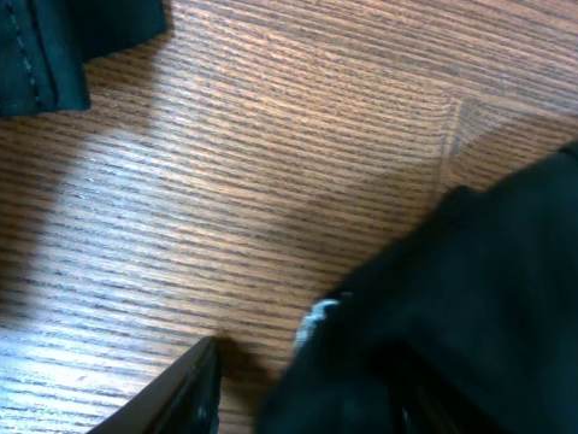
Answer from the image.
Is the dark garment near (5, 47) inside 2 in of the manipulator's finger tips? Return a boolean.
false

